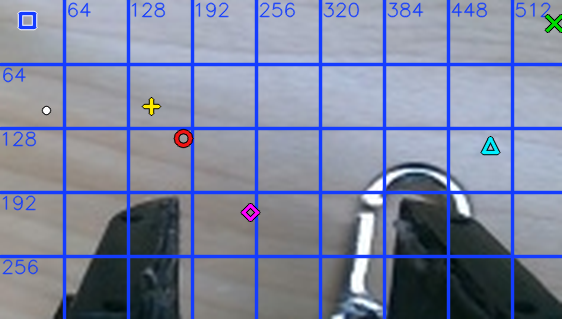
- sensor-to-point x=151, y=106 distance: 14.4 cm
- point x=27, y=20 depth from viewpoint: 14.7 cm
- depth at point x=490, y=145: 14.8 cm
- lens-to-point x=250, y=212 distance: 14.1 cm
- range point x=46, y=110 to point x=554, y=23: 10.8 cm
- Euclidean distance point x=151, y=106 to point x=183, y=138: 1.0 cm
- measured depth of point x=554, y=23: 15.5 cm
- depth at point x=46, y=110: 14.3 cm
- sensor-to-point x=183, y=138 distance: 14.3 cm
